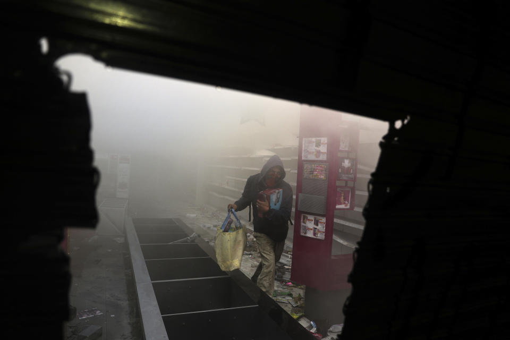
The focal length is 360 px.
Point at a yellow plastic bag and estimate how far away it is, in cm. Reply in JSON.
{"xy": [230, 248], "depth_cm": 383.1}
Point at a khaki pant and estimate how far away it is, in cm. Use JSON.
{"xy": [267, 262], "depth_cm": 430.0}
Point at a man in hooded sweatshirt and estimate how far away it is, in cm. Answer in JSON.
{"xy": [269, 220], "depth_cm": 426.0}
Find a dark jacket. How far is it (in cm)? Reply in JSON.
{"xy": [272, 215], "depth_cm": 422.5}
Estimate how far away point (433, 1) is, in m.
1.607
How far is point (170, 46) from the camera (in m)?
1.337
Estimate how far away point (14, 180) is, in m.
1.263
